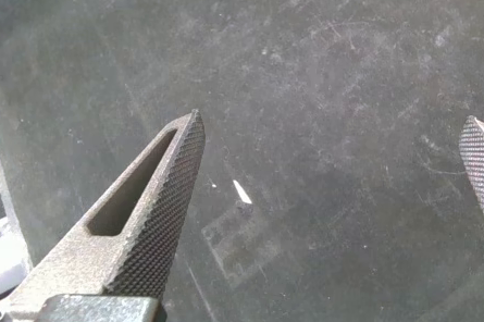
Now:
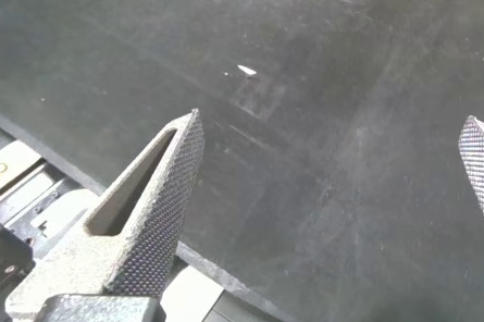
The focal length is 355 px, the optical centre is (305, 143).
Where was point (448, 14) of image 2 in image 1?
out of view
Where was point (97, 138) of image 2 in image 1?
[47, 198]
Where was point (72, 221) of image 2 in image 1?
[8, 270]
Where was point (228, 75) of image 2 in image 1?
[215, 189]
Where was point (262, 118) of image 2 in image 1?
[231, 280]
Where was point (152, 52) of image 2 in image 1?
[145, 111]
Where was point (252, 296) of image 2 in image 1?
out of view
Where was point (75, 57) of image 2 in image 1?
[71, 79]
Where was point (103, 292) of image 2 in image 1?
on the gripper
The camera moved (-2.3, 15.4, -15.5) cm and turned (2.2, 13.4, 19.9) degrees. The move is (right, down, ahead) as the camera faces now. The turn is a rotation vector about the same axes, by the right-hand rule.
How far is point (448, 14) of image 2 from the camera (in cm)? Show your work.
Same point in image 1: out of view, so can't triangulate
Depth ≈ 37.7 cm
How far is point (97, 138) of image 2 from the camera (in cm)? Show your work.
Same point in image 1: (47, 198)
Lens distortion: small
Corrected for the turn = (47, 198) rotated by (-2.2, -13.4, -19.9) degrees = (-63, 348)
Parallax in y = 348 − 138 = 210 px
Pixels from centre = 348 − 143 = 205 px
Depth = (focal length × move down − pixels from centre × move ahead) / parallax = (355 × 15.4 − 205 × (-15.5)) / 210 = (5467 − (-3177.5)) / 210 = 8644.5 / 210 = 41.2 cm
